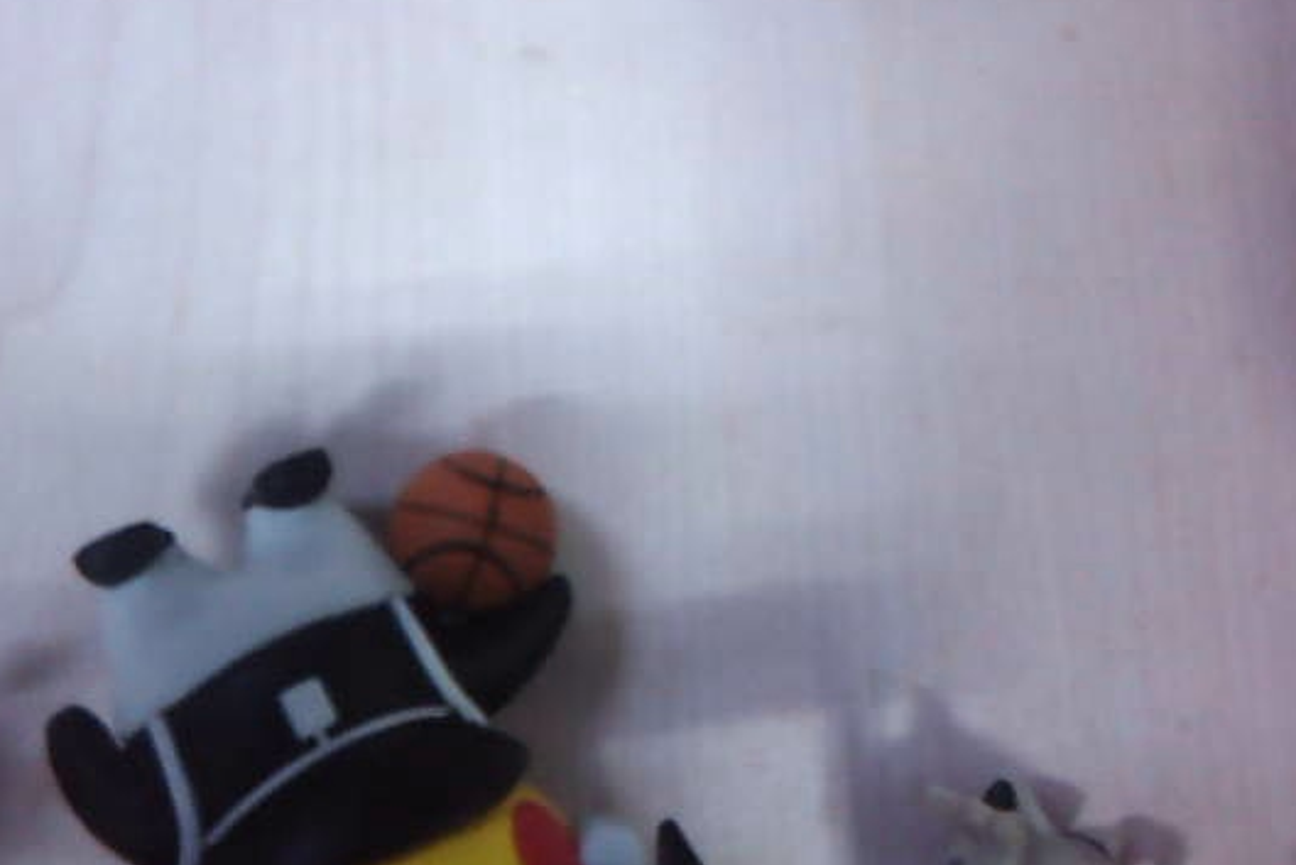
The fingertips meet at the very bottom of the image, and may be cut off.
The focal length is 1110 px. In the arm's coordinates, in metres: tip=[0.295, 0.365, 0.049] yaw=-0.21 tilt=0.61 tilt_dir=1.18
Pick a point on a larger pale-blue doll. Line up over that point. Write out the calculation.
Larger pale-blue doll: at (319, 733)
Going straight down, the gripper lands at: (436, 844)
Error right in the picture ≈ -0.010 m
Error up in the picture ≈ 0.012 m
Picture right, in the arm's axes = (cos(yaw), sin(yaw)) = (cos(-0.21), sin(-0.21)) = (0.978, -0.208)
Picture up, in the arm's axes = (-sin(yaw), cos(yaw)) = (0.208, 0.978)
Move = error right × picture right + error up × picture up = -0.010 × (0.978, -0.208) + 0.012 × (0.208, 0.978) = (-0.007, 0.014) m
Target = tip + move = (0.295, 0.365) + (-0.007, 0.014) = (0.288, 0.379) m
Length of the move = √((-0.007)² + 0.014²) = 0.016 m
Lined up before moving (within 0.02 m)? 0.016 < 0.02, so yes
